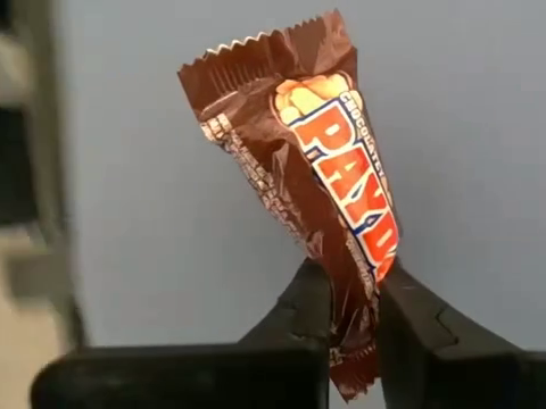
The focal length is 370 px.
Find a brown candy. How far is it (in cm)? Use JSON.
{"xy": [319, 170], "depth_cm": 8.0}
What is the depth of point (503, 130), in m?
0.116
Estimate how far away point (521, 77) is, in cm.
11.4
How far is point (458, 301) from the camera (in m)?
0.122
